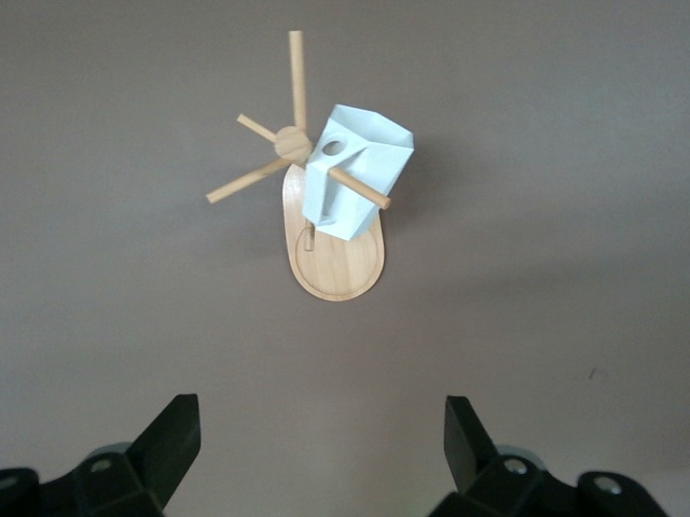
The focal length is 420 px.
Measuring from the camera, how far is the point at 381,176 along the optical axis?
0.338m

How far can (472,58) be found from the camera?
22.33 inches

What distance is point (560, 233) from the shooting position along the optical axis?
23.50 inches

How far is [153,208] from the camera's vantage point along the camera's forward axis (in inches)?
24.05

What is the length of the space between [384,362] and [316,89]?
0.408m

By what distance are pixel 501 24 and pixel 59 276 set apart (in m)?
0.735

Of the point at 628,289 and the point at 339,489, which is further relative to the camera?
the point at 339,489

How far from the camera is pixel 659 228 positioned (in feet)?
1.941

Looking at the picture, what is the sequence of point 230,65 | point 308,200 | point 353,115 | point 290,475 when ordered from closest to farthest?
point 353,115
point 308,200
point 230,65
point 290,475

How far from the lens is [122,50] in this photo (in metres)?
0.580

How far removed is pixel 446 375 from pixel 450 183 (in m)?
0.286

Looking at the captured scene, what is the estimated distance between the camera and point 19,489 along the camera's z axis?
0.097 meters

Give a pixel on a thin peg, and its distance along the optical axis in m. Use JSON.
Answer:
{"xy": [358, 185], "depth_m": 0.323}

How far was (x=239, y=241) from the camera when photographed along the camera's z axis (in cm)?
61.4

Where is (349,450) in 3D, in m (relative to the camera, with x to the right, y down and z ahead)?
(0.002, 0.296, 0.655)

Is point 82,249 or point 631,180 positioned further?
point 82,249

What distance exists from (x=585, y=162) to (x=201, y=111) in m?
0.547

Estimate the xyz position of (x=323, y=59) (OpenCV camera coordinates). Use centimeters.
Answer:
(-3.4, -28.1, 57.4)
